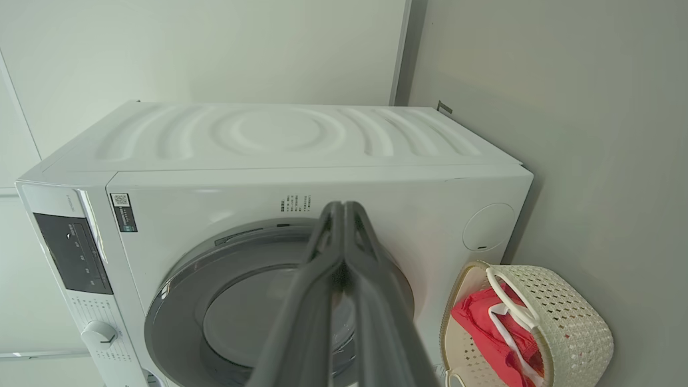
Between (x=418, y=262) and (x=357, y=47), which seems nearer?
(x=418, y=262)

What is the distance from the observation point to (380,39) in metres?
1.014

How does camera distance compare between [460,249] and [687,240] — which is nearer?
[687,240]

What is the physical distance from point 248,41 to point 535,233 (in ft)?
2.886

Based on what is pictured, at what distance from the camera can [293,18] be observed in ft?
3.084

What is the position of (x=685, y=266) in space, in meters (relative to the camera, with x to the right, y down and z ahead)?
(0.404, 0.087, 0.378)

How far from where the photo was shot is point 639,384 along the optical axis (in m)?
0.411

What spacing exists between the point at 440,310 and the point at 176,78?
36.94 inches

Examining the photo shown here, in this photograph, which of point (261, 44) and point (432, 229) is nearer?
point (432, 229)

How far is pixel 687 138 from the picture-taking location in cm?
38.6

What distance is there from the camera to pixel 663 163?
40.8 cm

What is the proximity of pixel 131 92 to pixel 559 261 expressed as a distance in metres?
1.134

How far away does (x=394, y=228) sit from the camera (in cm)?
53.1

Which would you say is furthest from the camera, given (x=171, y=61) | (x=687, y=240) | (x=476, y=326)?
(x=171, y=61)

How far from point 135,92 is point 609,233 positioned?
115.2cm

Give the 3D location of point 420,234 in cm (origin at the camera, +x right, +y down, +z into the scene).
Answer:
(12.6, 6.9, 55.0)

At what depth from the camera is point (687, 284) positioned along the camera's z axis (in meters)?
0.375

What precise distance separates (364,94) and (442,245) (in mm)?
659

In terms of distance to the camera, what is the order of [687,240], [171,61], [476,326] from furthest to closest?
[171,61]
[476,326]
[687,240]

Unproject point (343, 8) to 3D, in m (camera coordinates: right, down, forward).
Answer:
(-0.004, -0.535, 0.956)

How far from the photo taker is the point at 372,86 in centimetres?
107.1

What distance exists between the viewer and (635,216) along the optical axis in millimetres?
442

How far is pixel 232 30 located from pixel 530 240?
0.915 meters
